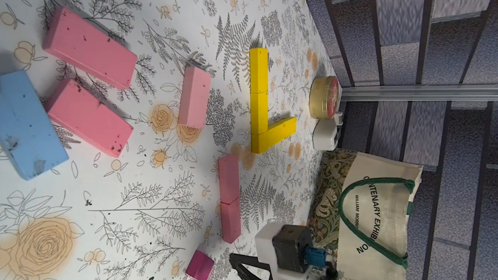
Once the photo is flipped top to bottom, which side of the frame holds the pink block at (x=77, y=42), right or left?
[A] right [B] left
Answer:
[B]
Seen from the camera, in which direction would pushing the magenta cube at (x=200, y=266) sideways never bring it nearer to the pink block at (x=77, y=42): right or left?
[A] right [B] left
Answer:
[A]
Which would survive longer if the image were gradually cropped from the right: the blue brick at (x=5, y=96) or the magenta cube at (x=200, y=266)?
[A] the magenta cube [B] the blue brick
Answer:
[B]
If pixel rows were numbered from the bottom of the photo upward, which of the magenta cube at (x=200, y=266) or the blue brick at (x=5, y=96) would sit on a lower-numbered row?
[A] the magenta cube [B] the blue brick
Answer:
[A]
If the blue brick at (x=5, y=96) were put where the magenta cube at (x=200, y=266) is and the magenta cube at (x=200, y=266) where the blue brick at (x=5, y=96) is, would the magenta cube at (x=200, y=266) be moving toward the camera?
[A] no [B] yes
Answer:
[B]
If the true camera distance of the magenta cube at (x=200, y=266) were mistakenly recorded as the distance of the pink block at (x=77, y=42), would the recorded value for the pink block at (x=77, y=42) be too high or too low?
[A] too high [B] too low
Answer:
[A]
